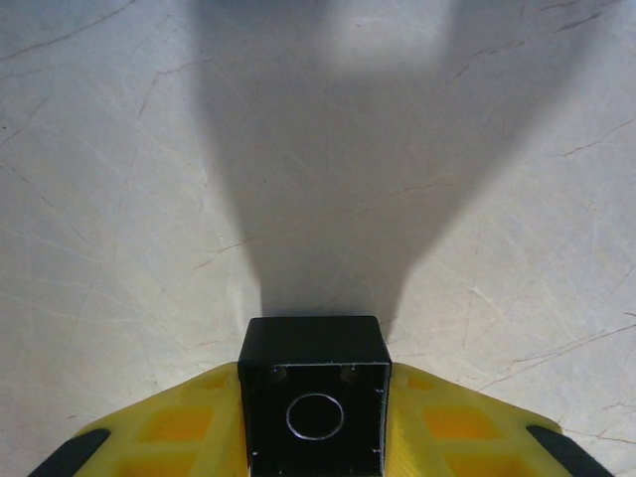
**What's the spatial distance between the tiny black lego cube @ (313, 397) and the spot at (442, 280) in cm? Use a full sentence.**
The actual distance between the tiny black lego cube @ (313, 397) and the spot at (442, 280) is close to 4.4 cm.

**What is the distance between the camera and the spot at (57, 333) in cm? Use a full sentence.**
The range from the camera to the spot at (57, 333) is 10.2 cm.

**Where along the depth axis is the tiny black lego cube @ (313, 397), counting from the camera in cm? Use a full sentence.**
The estimated depth of the tiny black lego cube @ (313, 397) from the camera is 8.5 cm.

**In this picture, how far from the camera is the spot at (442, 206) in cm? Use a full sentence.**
The camera's distance to the spot at (442, 206) comes out to 9.5 cm.

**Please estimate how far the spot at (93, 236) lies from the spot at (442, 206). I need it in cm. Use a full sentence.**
The segment joining the spot at (93, 236) and the spot at (442, 206) has a length of 8.5 cm.

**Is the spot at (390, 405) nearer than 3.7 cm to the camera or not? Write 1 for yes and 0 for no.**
0

